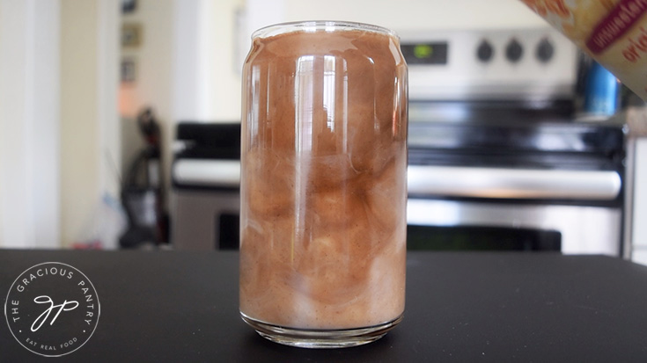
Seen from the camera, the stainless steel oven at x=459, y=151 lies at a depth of 47.0 inches.
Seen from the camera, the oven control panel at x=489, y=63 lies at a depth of 57.8 inches.
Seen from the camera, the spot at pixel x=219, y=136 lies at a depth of 51.4 inches.
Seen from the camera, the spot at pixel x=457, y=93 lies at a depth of 58.4 inches.
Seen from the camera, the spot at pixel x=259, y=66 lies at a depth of 19.4 inches.
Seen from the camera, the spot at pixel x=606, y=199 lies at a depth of 44.3 inches.
